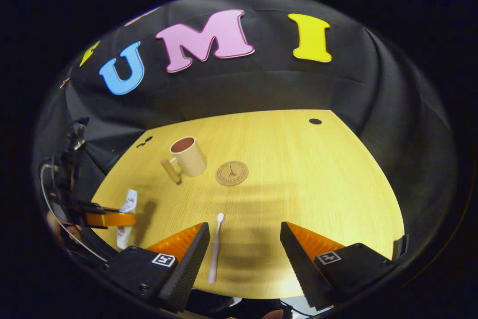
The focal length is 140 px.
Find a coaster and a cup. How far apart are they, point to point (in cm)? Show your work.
Coaster: at (232, 173), depth ≈ 38.0 cm
Cup: at (189, 156), depth ≈ 34.9 cm
Difference in the image plane ≈ 12.0 cm
Depth difference = 38.0 − 34.9 = 3.1 cm
Straight-line distance = √(difference in the image plane² + depth difference²) = √(12.0² + 3.1²) = 12.4 cm
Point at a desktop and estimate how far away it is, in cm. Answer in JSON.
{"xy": [308, 177], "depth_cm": 31.4}
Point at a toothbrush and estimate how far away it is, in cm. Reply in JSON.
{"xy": [215, 248], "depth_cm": 22.8}
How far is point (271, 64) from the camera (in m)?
0.420
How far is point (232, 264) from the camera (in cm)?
20.1
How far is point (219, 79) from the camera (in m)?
0.490
